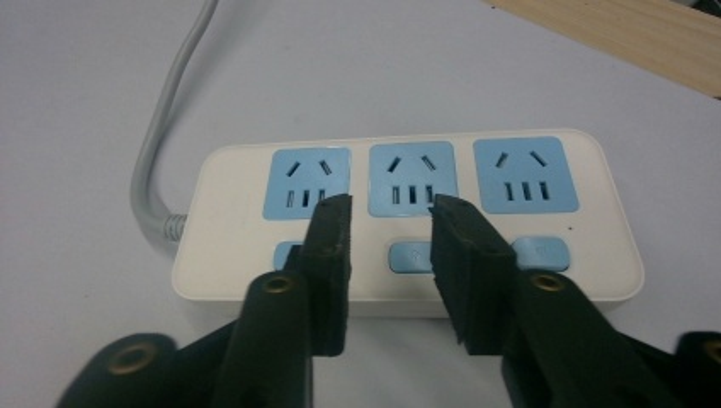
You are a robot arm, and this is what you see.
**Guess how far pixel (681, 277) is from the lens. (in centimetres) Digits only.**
14.2

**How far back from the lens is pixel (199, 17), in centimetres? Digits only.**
23.1

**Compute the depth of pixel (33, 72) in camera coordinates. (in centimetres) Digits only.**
26.5

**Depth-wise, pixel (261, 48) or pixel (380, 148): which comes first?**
pixel (380, 148)

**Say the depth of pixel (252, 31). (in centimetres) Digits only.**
25.3

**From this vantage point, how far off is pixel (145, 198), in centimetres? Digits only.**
18.5

